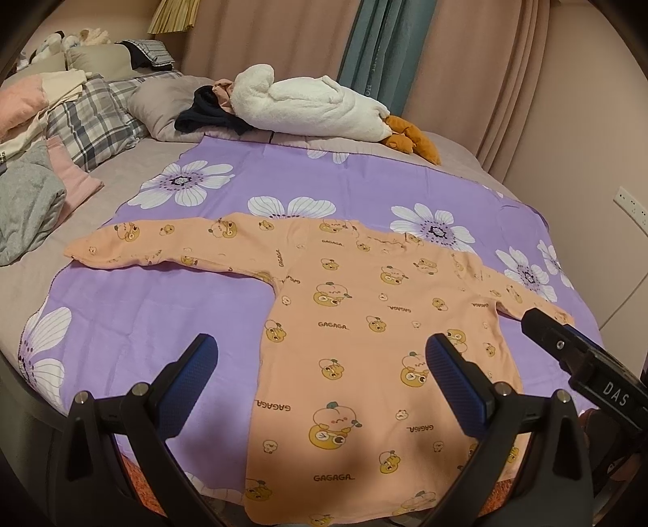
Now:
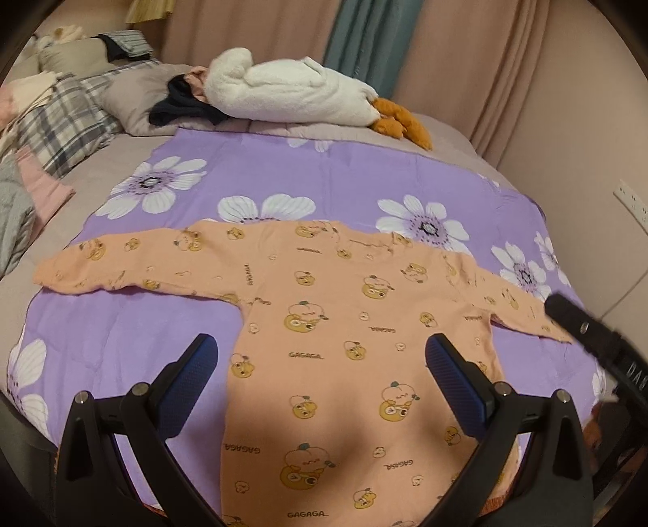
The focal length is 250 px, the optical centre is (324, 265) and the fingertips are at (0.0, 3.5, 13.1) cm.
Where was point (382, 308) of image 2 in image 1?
[398, 292]
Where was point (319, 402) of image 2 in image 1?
[346, 365]
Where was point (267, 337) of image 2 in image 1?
[298, 308]
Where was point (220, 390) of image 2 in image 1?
[253, 352]
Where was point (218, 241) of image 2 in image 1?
[251, 230]
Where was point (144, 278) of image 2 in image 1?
[182, 255]
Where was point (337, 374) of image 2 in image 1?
[361, 343]
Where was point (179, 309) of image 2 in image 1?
[214, 284]
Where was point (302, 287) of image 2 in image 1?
[327, 271]
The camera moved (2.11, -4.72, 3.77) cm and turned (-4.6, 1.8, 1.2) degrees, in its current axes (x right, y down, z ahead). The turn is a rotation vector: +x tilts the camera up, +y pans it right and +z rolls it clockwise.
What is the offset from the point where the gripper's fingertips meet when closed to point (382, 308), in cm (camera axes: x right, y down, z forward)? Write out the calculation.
In image 1: (398, 292)
Lens distortion: small
Without the rotation = (398, 292) rotated by (4.6, -1.8, -1.2) degrees = (390, 270)
Parallax in y = 270 - 308 = -38 px
Pixels from centre = 270 - 265 = 5 px
Depth = (focal length · move down - pixels from centre · move ahead) / parallax = (250 · (-4.72) - 5 · 3.77) / (-38) = (-1180 - 18.85) / (-38) = -1198.85 / (-38) = 31.5 cm
Right of the camera ≈ 7.5 cm
Down from the camera ≈ 5.6 cm
Offset = (right, down, depth) - fingertips = (7.5, 5.6, 31.5) - (0.0, 3.5, 13.1) = (7.5, 2.1, 18.4) cm
Between the fingers? no
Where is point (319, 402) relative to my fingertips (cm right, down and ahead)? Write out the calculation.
In image 1: (346, 365)
Lens distortion: too large to triangulate
Estimated depth ≈ 21.1 cm
Right of the camera ≈ -0.5 cm
Down from the camera ≈ 13.0 cm
Offset = (right, down, depth) - fingertips = (-0.5, 13.0, 21.1) - (0.0, 3.5, 13.1) = (-0.5, 9.5, 8.0) cm
Between the fingers? no
